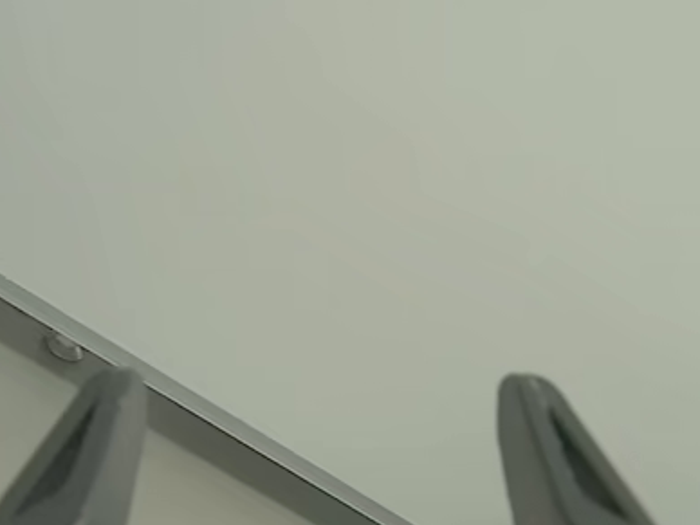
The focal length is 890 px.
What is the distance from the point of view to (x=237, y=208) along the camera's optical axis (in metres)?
0.62

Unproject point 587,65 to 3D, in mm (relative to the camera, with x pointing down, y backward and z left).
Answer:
(-119, -564, -144)

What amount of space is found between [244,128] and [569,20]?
209 mm

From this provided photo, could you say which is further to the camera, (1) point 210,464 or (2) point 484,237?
(1) point 210,464

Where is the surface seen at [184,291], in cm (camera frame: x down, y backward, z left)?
(2.1, -65.2, 12.1)

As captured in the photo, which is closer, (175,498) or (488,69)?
(488,69)

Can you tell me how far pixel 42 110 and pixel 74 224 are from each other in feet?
0.28

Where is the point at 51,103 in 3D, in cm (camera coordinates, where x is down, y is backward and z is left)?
(-10.3, -57.5, 19.2)

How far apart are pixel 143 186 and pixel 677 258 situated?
1.229 feet

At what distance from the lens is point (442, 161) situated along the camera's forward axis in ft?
1.96

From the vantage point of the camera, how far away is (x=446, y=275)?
0.65m

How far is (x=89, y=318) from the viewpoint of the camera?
0.67 meters

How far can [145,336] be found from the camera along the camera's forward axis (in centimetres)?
67.4

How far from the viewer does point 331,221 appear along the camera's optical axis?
0.62m

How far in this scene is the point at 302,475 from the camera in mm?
752

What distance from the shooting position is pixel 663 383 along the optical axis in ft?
2.28

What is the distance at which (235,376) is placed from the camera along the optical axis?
69.5 centimetres

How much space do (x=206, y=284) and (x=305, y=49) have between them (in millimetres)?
188

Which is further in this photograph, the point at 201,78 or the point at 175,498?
the point at 175,498

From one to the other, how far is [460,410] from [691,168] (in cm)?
24.9

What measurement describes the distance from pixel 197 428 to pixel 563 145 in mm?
402
